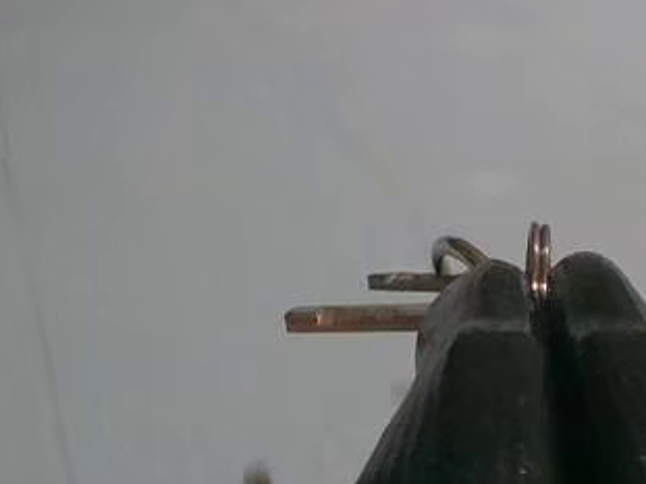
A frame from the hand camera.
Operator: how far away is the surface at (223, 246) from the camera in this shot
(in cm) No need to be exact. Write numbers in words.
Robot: Twenty-five centimetres.
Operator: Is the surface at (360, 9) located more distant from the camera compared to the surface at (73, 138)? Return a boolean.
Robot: True
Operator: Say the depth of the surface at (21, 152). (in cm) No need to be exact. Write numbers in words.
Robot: Thirty centimetres.
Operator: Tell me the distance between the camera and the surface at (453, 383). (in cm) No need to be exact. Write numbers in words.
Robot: Seven centimetres.
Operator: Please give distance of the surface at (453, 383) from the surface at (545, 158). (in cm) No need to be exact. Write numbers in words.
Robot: Twenty-three centimetres.
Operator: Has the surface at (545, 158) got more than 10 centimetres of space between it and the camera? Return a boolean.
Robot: True
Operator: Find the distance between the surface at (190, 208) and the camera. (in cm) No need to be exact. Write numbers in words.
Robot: Twenty-seven centimetres.
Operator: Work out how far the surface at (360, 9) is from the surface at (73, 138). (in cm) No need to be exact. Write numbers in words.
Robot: Fifteen centimetres.
